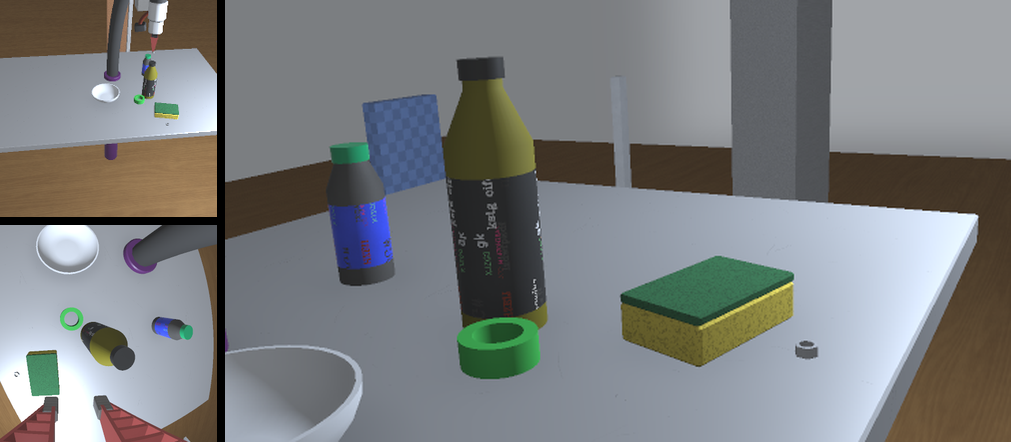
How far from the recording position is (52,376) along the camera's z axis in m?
0.32

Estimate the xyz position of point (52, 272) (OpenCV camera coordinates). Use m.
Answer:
(-0.117, -0.136, 0.319)

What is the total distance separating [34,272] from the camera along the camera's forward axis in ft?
1.00

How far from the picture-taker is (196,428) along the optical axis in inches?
68.38

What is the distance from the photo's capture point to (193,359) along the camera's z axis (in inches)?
19.28

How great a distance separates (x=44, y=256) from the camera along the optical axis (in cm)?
29.5

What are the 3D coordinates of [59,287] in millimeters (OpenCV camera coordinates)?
(-104, -104, 329)

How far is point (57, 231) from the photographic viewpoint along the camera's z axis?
29.4 centimetres

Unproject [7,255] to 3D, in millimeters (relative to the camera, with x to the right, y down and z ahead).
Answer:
(-216, -185, 279)

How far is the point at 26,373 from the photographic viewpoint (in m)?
0.33

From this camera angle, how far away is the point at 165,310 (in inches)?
16.59

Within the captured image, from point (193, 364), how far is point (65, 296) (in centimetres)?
46.0

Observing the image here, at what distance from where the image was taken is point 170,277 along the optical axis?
1.358ft

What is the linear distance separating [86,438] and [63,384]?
217mm
